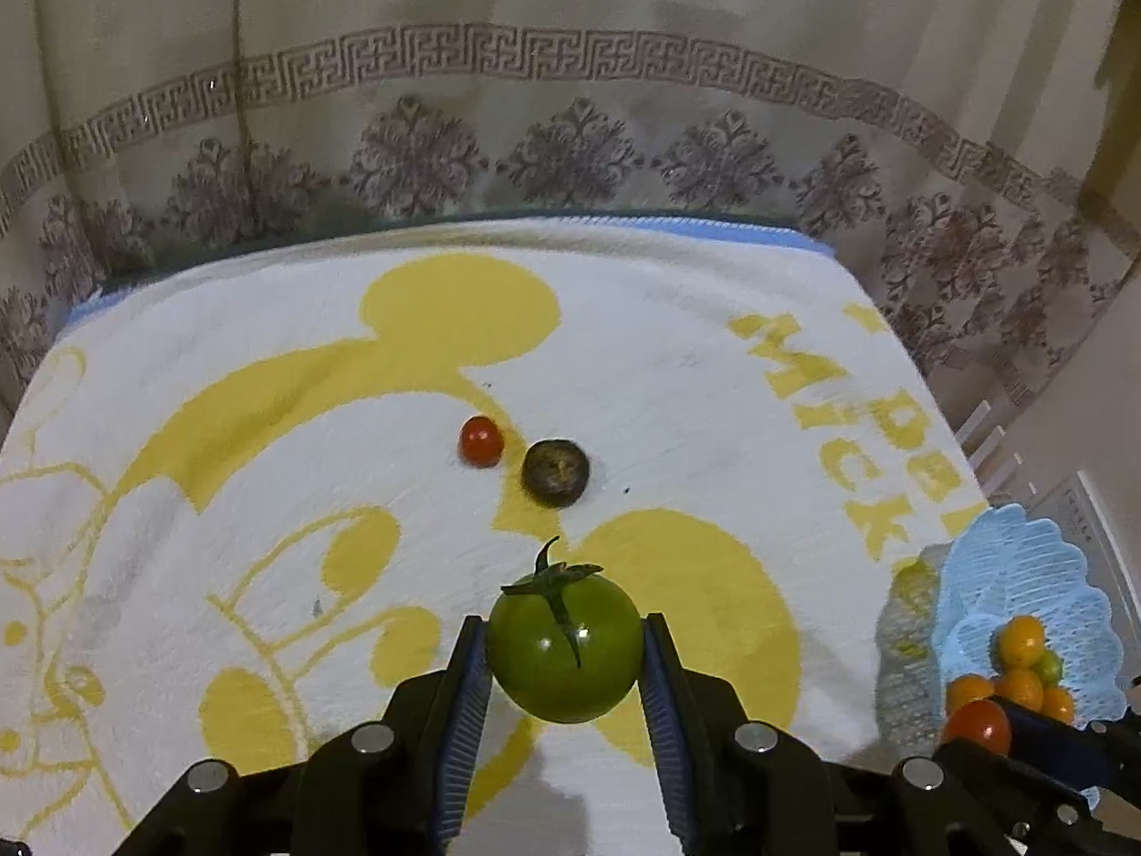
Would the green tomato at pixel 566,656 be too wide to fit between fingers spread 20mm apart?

yes

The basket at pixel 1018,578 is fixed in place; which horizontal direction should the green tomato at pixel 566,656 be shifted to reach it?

right

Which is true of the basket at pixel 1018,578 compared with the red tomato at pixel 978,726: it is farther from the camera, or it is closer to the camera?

farther

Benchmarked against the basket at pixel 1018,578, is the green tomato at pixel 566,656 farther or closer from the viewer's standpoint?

closer

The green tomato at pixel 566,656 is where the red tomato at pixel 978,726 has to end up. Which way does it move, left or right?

left

